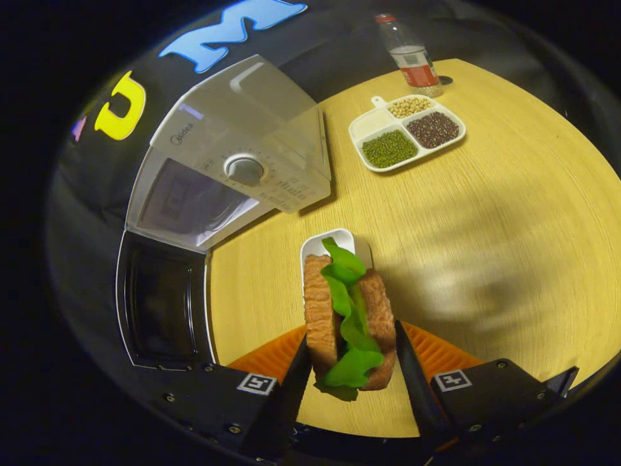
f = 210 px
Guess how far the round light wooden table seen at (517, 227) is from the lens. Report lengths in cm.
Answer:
around 13 centimetres
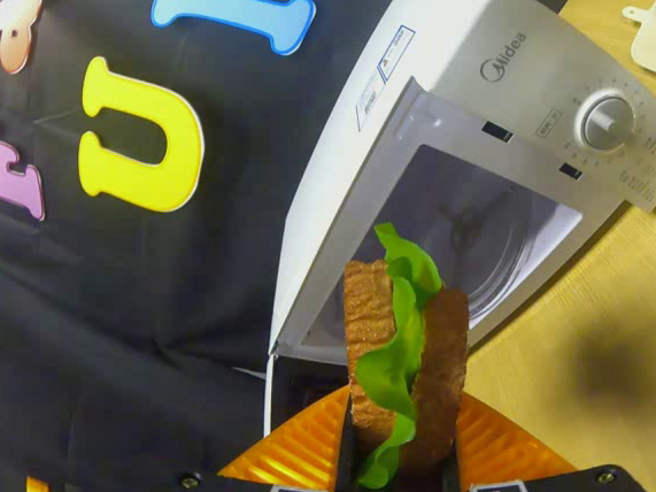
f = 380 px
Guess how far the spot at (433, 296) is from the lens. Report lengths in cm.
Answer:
around 11 centimetres
